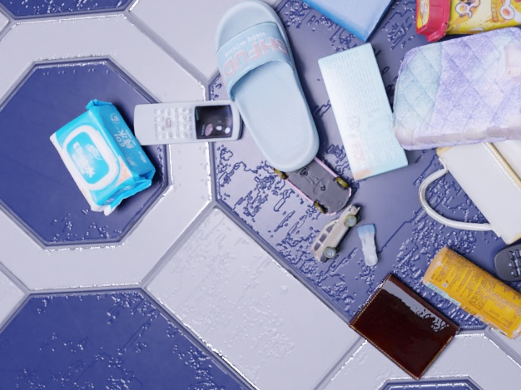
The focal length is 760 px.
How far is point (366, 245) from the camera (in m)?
1.022
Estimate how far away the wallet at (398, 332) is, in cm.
102.8
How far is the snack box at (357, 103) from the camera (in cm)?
102.2
